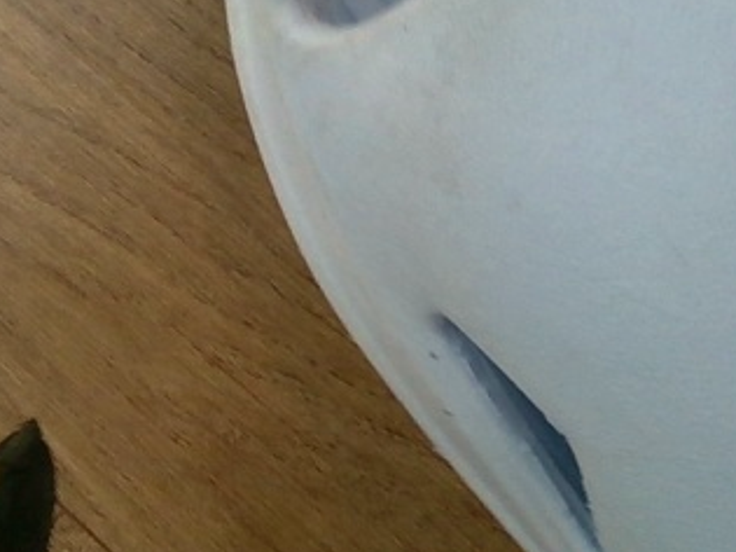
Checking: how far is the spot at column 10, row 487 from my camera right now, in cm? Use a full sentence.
Looking through the camera, the spot at column 10, row 487 is about 8.8 centimeters away.

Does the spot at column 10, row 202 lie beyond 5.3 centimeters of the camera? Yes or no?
Yes

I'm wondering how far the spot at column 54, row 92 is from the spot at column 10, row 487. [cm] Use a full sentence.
The vector from the spot at column 10, row 487 to the spot at column 54, row 92 has a length of 6.0 centimeters.

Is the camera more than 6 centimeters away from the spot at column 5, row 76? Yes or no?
Yes

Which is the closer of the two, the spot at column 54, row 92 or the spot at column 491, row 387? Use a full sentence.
Of the spot at column 54, row 92 and the spot at column 491, row 387, the one in front from the camera's view is the spot at column 491, row 387.

